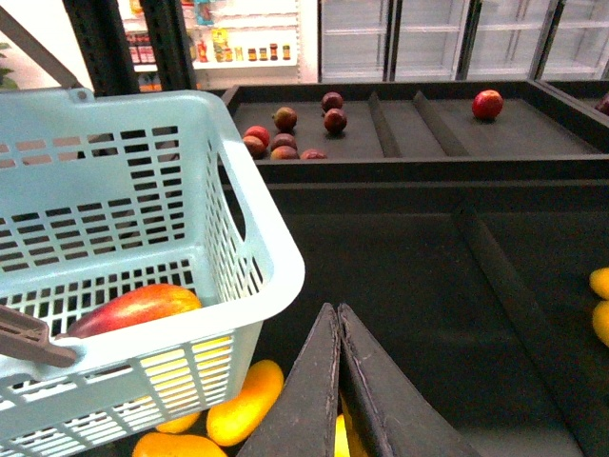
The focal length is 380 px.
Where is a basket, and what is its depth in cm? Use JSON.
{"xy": [115, 207], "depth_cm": 40.9}
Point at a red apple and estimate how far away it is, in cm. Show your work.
Pixel: (487, 105)
Edges: (472, 104), (502, 104)
Span in pixels = 502 − 472 = 30 px
True span ≈ 9.7 cm
Depth = focal length × true span ÷ span in pixels = 380 × 9.7 ÷ 30 = 122.9 cm
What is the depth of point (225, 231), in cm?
34.1
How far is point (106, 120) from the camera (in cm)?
35.9
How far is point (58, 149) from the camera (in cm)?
35.7
